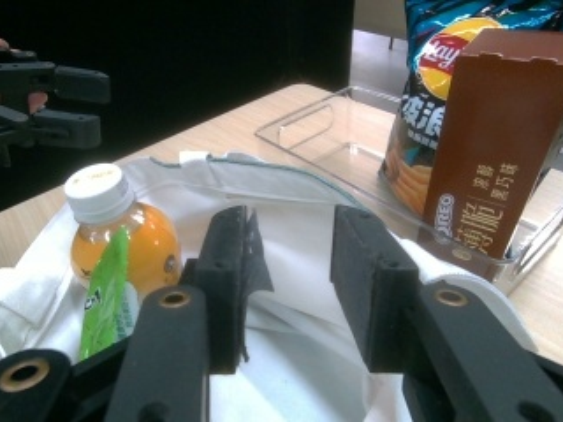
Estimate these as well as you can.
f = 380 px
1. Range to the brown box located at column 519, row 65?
About 17.9cm.
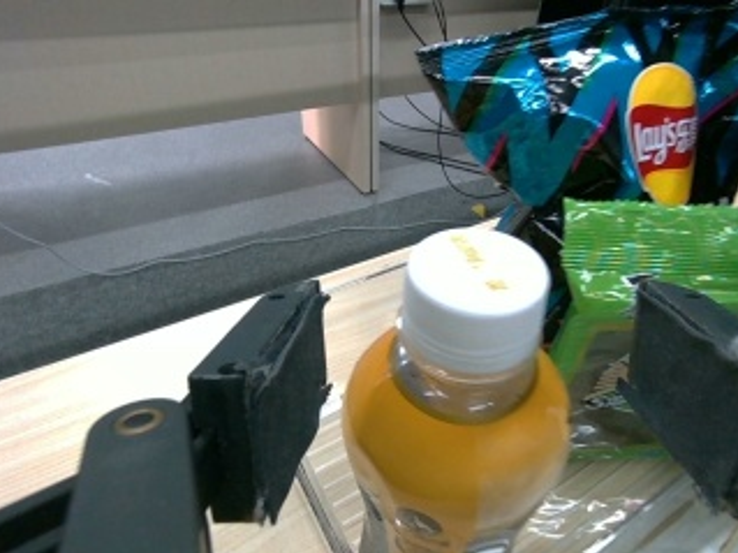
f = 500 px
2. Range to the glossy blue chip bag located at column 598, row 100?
About 17.8cm.
